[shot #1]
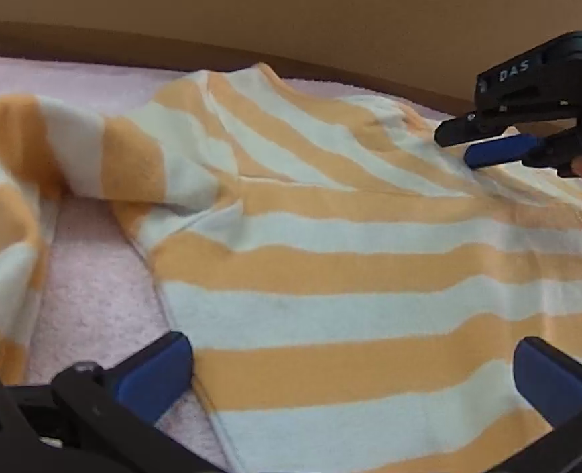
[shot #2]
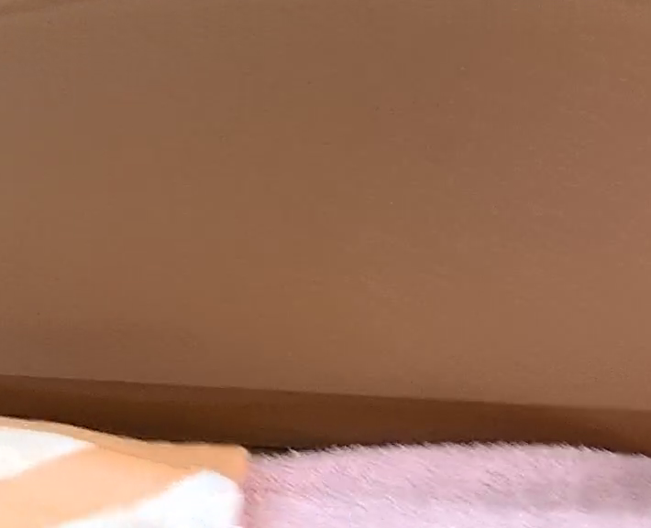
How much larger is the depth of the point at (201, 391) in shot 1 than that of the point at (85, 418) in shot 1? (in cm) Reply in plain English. By about 6.9 cm.
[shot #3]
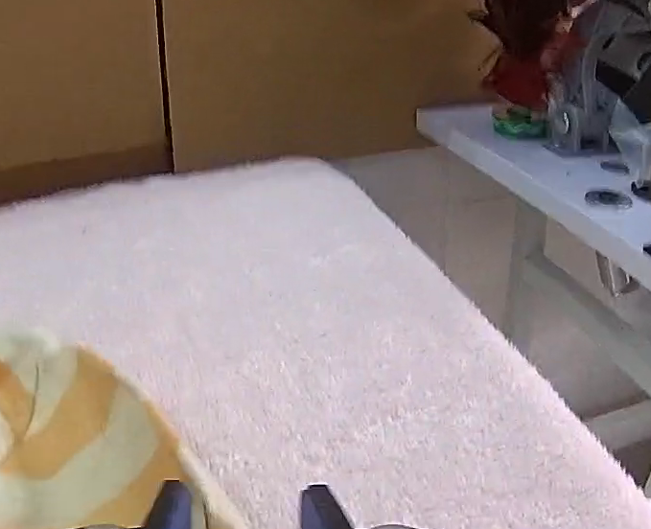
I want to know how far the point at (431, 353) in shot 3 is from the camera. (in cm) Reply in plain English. Looks like 24.5 cm.
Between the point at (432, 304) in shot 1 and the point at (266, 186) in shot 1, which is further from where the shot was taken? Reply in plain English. The point at (266, 186) in shot 1.
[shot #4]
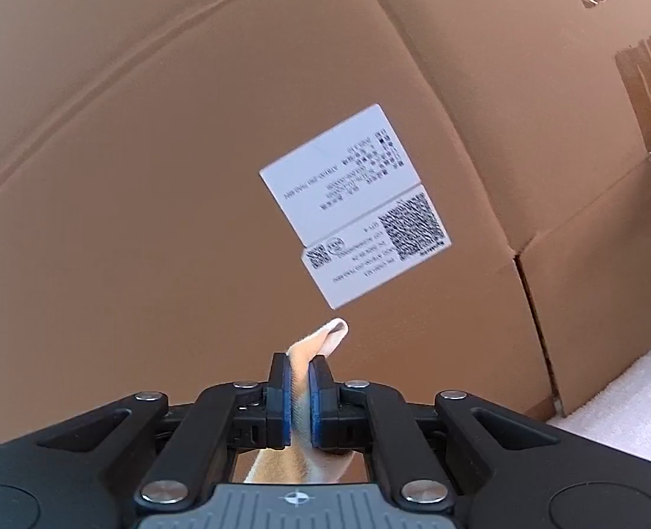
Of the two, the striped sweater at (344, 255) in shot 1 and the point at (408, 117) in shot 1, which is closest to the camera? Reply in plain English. It looks like the striped sweater at (344, 255) in shot 1 is nearer.
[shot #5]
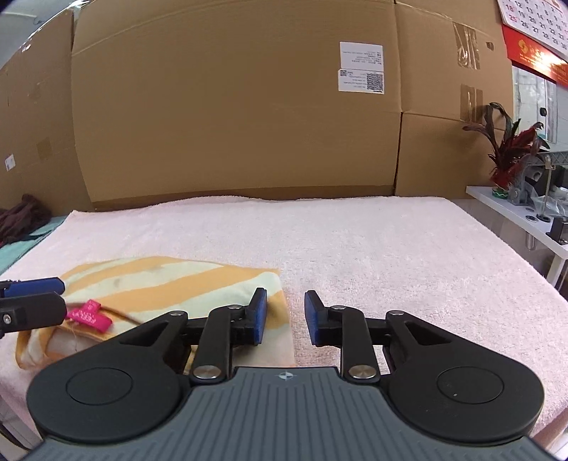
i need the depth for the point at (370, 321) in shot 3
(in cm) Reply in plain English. Its depth is about 26.6 cm.
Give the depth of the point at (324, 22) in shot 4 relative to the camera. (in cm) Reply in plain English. 20.8 cm from the camera.
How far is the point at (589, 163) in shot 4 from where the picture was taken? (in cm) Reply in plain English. Estimated at 23.0 cm.
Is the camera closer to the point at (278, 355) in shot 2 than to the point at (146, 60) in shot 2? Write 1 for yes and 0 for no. 0
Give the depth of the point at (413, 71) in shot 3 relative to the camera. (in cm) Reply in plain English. I'd estimate 45.8 cm.
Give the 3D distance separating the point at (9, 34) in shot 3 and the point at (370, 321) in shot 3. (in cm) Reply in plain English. Just about 25.8 cm.
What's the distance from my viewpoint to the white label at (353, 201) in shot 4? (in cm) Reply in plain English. The camera is 23.4 cm from the white label at (353, 201) in shot 4.
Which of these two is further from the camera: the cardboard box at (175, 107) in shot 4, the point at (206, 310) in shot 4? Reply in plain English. The point at (206, 310) in shot 4 is more distant.
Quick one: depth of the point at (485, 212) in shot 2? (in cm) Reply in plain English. That's 20.7 cm.
